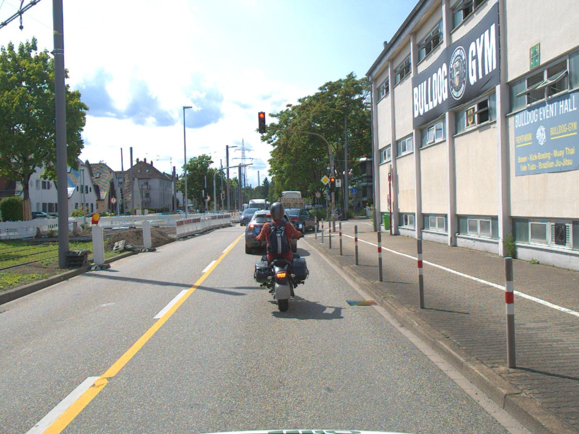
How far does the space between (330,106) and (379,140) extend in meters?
34.2

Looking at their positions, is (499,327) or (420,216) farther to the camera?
(420,216)

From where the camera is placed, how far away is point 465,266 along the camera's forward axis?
13.2 m

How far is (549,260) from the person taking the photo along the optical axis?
12960mm

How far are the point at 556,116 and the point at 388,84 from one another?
1715 cm

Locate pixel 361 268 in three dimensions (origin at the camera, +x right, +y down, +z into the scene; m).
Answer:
(1.74, 1.17, 14.06)

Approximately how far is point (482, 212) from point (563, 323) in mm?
10208

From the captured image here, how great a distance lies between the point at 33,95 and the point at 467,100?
29.7 m

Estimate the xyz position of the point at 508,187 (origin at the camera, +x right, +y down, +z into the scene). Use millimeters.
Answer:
(5571, -708, 14941)

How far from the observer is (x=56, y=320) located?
895 cm

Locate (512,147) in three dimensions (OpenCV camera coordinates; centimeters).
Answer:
(560, -168, 1471)

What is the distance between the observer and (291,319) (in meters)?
8.48

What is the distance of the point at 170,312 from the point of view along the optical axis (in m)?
8.90

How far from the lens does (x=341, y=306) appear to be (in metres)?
9.56

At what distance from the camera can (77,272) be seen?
50.3 ft

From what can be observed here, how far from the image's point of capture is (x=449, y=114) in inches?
755

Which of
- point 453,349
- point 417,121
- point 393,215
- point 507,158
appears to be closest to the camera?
point 453,349

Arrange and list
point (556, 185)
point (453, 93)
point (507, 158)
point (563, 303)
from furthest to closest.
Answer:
point (453, 93)
point (507, 158)
point (556, 185)
point (563, 303)

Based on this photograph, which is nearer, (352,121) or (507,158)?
(507,158)

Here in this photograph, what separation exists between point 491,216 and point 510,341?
10696 millimetres

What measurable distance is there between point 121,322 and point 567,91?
31.6 ft

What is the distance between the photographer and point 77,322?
8593 millimetres

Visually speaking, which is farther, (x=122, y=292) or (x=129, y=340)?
(x=122, y=292)
